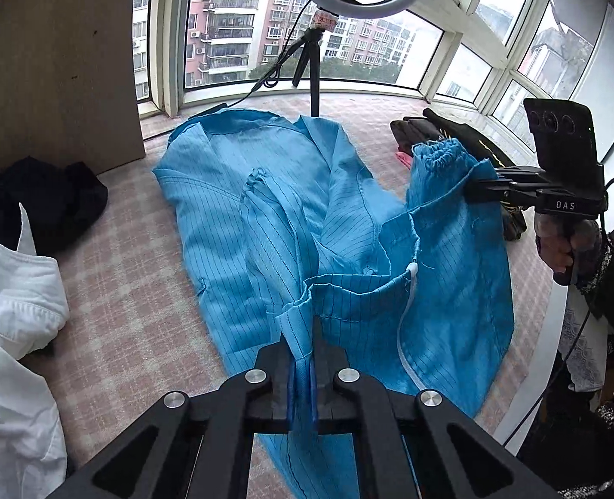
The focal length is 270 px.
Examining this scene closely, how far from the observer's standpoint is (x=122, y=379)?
166 millimetres

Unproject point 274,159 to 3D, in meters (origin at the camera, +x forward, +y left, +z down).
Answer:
(0.355, 0.045, -0.126)

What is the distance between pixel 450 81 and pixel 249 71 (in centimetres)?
95.0

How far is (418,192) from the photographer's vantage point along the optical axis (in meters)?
0.192

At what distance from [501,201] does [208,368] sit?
0.928ft

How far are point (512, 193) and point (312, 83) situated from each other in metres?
0.398

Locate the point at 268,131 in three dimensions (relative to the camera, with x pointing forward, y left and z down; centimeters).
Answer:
(39.0, 6.1, -18.8)

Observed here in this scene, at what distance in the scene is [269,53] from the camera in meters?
0.459

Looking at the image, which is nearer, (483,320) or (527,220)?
(483,320)

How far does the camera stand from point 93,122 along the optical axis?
230 mm

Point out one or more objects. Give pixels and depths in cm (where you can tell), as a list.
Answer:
- tripod (314, 77): 41.3 cm
- blue garment (273, 219)

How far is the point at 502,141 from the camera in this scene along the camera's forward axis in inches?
37.33

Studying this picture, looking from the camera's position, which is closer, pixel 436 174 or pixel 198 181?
pixel 436 174

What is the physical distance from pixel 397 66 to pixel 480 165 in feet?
2.481

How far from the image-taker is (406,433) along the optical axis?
6.4 centimetres

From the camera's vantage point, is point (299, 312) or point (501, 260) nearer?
point (299, 312)

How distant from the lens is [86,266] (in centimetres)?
21.1

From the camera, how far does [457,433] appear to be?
52 mm
